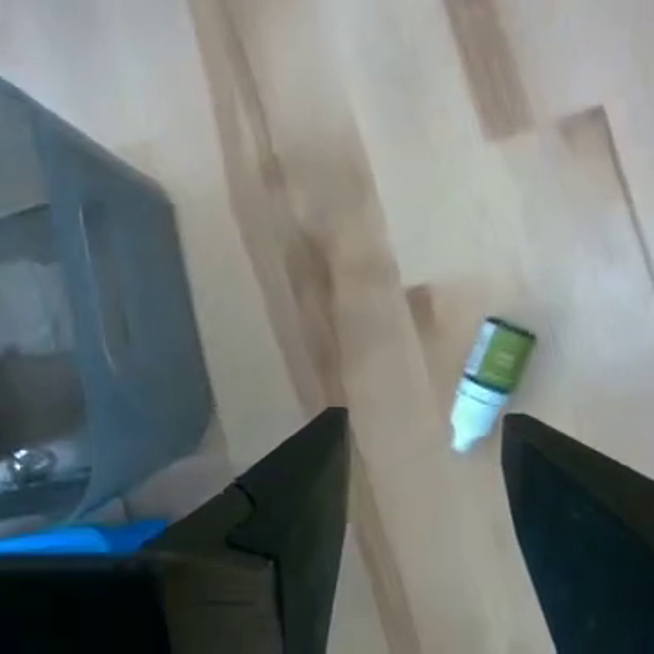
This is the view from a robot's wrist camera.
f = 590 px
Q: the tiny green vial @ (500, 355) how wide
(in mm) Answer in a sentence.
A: The width of the tiny green vial @ (500, 355) is 16 mm.
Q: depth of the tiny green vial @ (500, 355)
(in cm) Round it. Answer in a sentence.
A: In camera coordinates, the tiny green vial @ (500, 355) has a depth of 20 cm.
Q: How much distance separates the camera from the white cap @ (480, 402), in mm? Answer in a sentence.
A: Relative to the camera, the white cap @ (480, 402) sits at a depth of 204 mm.
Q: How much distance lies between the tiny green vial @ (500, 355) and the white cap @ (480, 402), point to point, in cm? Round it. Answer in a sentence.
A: The distance separating the tiny green vial @ (500, 355) and the white cap @ (480, 402) is roughly 2 cm.
